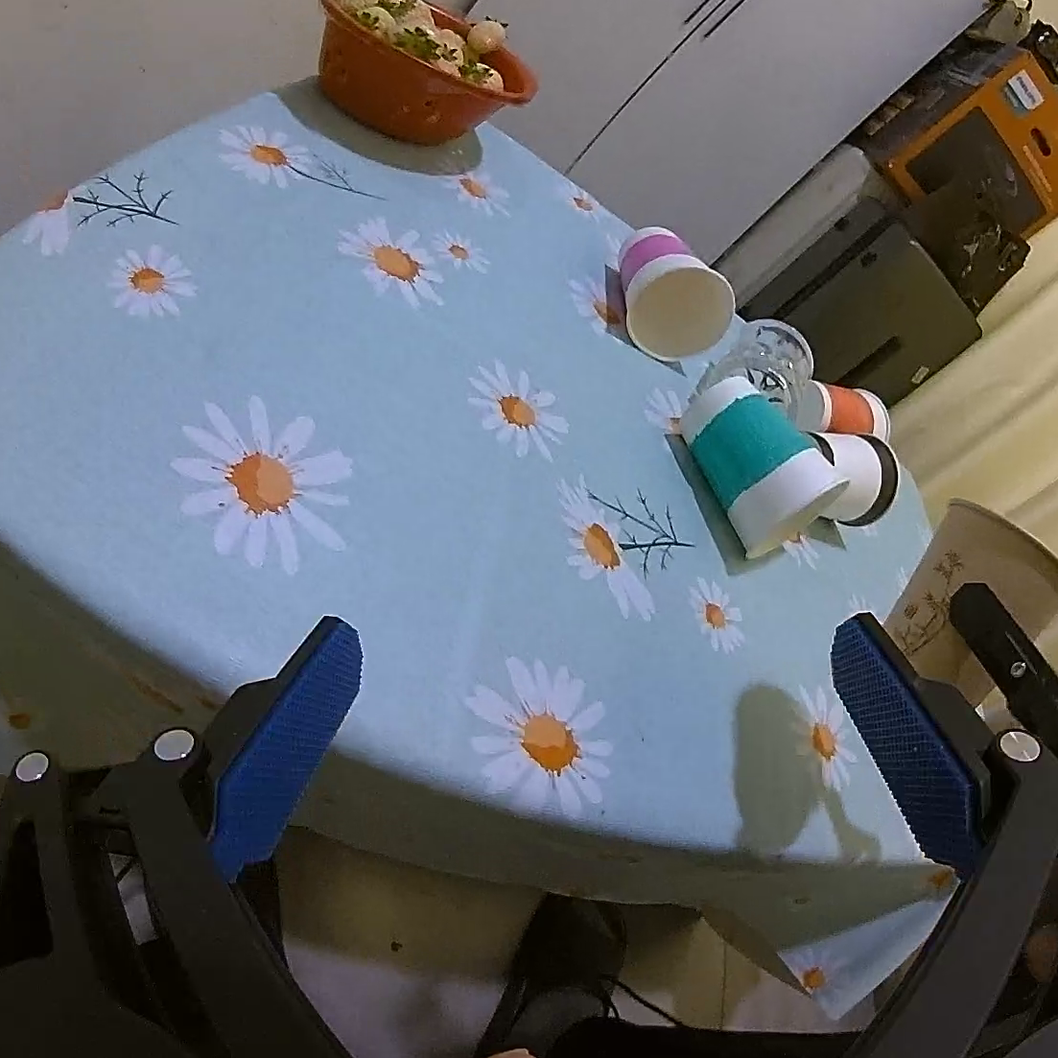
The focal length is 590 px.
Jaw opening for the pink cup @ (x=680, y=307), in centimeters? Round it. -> 9 cm
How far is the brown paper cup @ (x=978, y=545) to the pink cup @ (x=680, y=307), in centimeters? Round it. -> 25 cm
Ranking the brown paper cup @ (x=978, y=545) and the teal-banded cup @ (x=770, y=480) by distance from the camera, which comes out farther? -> The teal-banded cup
